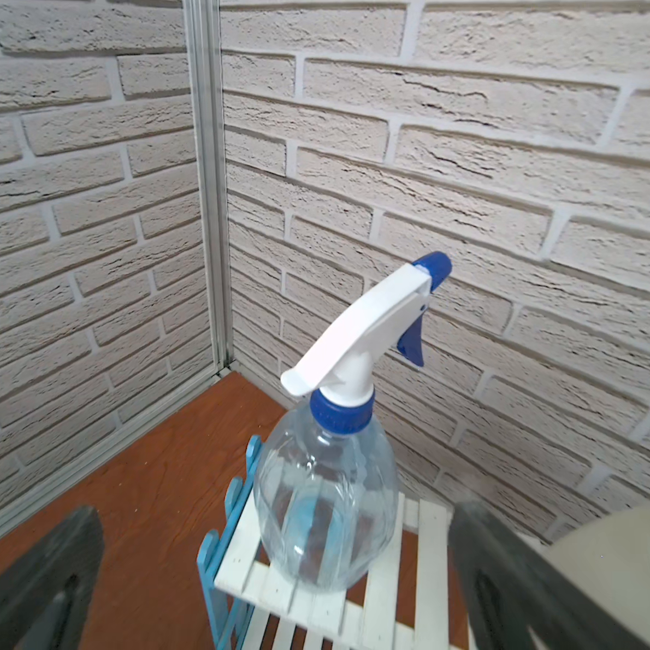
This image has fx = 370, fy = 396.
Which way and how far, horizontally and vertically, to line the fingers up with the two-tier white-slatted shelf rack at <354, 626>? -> Right: 4.5cm, down: 17.2cm
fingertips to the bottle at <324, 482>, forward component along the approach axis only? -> 7.4cm
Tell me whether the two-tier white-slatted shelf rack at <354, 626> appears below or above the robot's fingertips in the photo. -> Below
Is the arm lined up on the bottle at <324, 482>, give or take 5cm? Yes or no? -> No
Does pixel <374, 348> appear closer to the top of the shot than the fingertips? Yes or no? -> Yes
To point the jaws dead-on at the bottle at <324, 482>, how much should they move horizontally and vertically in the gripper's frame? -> Right: 2.3cm, down: 7.1cm
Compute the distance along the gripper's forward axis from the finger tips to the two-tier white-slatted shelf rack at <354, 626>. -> 6.1cm
